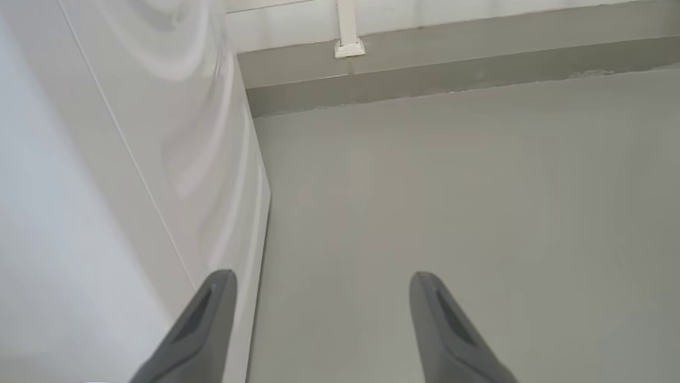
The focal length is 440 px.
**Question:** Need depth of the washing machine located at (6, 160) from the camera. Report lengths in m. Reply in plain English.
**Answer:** By my estimate, the washing machine located at (6, 160) is 0.239 metres from the camera.

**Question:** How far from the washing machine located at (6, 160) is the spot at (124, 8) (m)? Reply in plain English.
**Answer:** The actual distance between the spot at (124, 8) and the washing machine located at (6, 160) is close to 0.143 metres.

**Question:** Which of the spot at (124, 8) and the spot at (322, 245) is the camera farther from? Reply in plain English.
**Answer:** From the camera's viewpoint, the farther of the spot at (124, 8) and the spot at (322, 245) is the spot at (322, 245).

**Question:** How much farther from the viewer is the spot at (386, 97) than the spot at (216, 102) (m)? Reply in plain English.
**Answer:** Seen from the camera, the spot at (386, 97) lies further off than the spot at (216, 102) by about 0.564 metres.

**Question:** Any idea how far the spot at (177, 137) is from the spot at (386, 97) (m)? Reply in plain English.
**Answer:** Measured point to point, the spot at (177, 137) and the spot at (386, 97) are 0.770 metres apart.

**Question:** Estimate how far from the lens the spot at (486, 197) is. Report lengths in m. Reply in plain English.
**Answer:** Measured from the camera, the spot at (486, 197) is 0.764 metres away.

